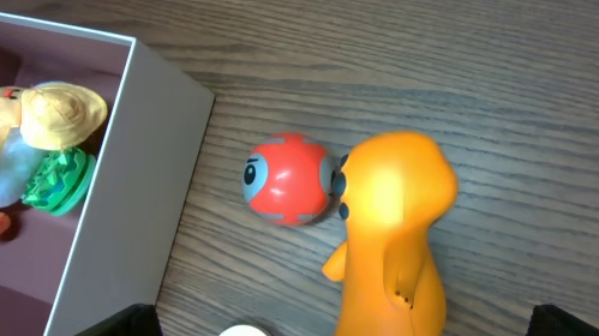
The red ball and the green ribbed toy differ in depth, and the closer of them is the red ball.
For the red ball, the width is 5.2 cm.
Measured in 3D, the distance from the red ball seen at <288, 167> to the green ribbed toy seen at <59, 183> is 17.2 cm.
